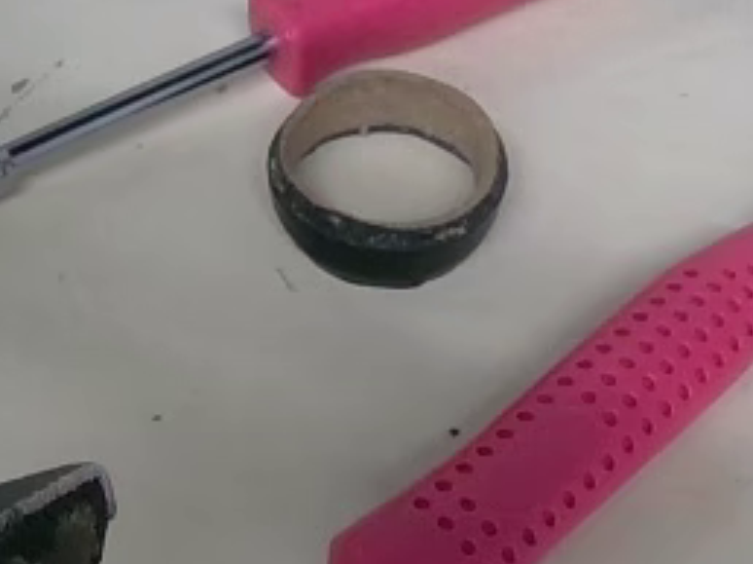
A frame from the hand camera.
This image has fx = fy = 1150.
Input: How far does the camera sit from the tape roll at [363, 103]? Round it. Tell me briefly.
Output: The tape roll at [363, 103] appears at a camera distance of 21 cm.
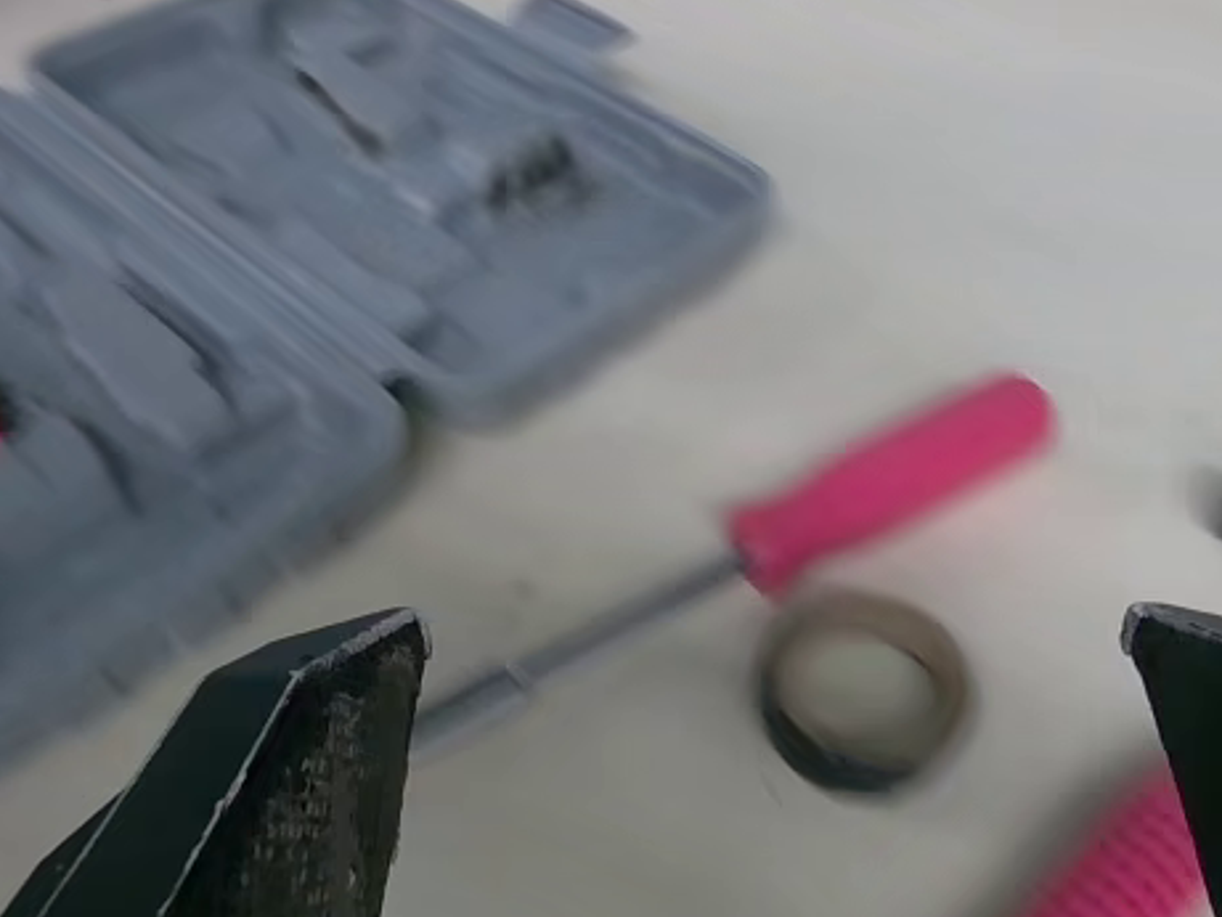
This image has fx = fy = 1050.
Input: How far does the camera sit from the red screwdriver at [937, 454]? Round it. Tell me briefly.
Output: The red screwdriver at [937, 454] appears at a camera distance of 23 cm.
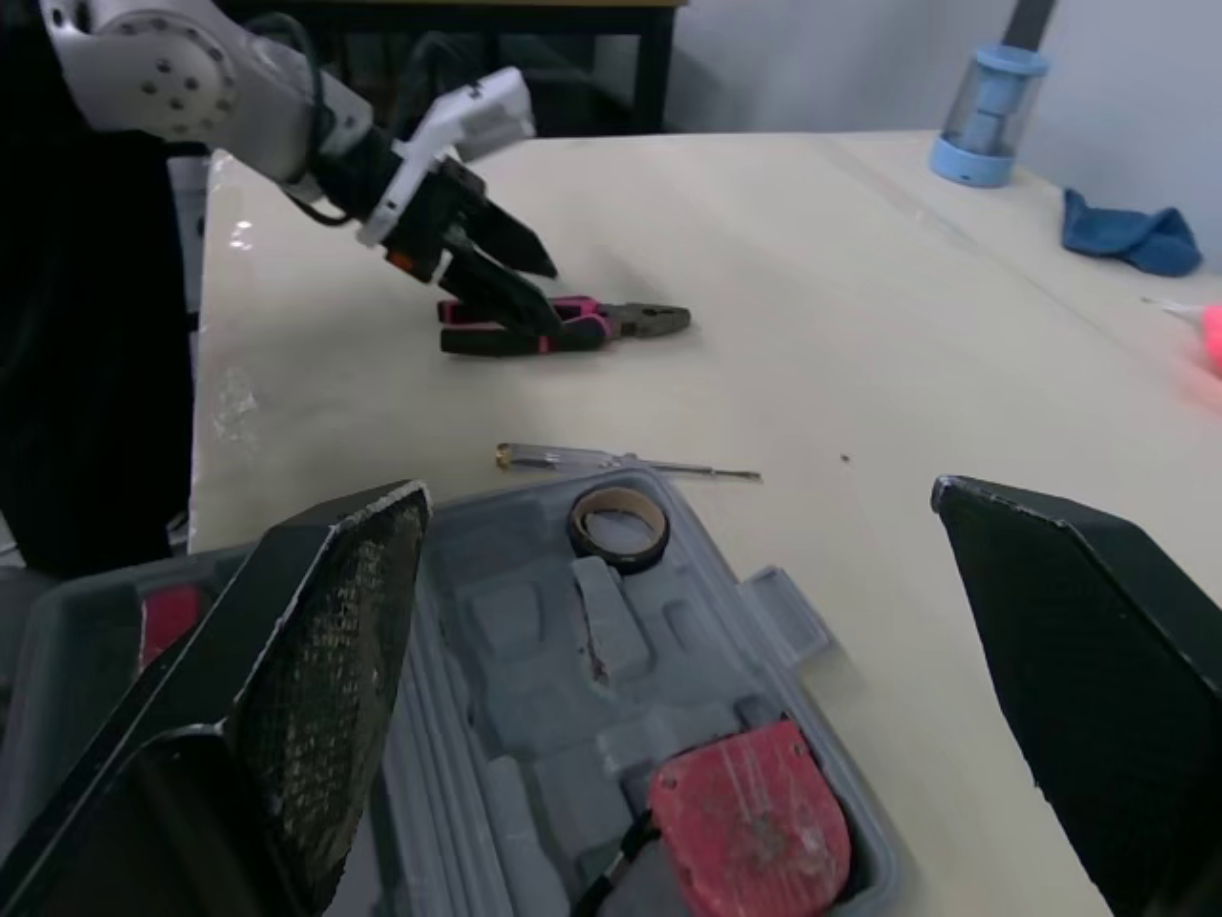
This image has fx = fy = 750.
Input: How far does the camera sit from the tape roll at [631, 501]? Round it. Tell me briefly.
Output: The tape roll at [631, 501] appears at a camera distance of 33 cm.
